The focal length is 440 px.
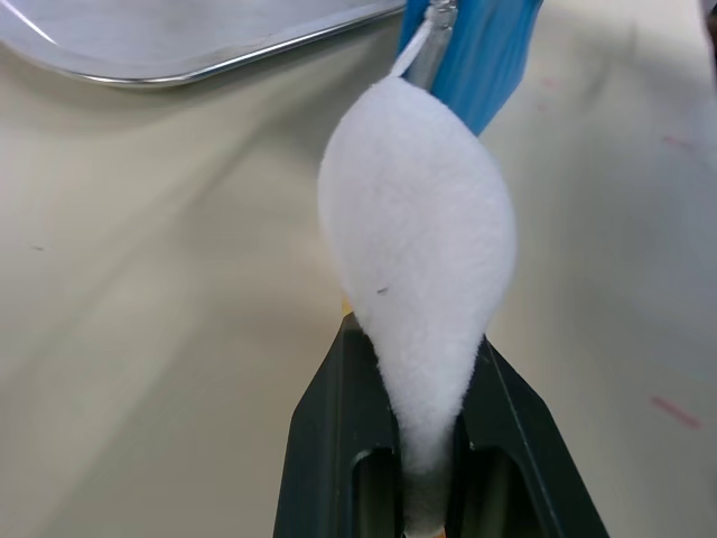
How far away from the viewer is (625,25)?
393mm

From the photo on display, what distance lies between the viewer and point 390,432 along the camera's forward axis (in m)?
0.06

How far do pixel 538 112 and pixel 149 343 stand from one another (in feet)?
0.78

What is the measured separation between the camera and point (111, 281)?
133 millimetres

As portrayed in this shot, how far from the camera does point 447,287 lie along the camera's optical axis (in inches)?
2.49

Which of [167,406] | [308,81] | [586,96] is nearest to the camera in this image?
[167,406]

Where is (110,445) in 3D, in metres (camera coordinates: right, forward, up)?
(-0.061, 0.108, -0.044)

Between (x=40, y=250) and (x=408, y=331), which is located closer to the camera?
(x=408, y=331)

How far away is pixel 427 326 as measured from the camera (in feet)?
0.21

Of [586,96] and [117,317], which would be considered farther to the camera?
[586,96]

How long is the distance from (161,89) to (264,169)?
0.06 m

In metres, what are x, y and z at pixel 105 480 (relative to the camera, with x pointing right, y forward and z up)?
(-0.060, 0.103, -0.050)

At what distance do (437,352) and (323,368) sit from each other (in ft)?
0.06

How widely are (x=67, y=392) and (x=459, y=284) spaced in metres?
0.11

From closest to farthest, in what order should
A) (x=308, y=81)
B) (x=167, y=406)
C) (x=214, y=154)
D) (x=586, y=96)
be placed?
(x=167, y=406), (x=214, y=154), (x=308, y=81), (x=586, y=96)

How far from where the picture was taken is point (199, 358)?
0.12 meters

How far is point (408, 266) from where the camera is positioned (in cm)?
6.4

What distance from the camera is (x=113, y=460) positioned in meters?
0.11

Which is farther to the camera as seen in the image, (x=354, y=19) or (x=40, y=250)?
(x=354, y=19)

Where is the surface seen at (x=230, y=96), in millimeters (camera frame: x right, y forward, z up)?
(-57, 194, 76)

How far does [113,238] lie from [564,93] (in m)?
0.27

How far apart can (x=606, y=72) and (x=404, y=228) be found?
13.28 inches

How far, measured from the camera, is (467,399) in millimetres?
60
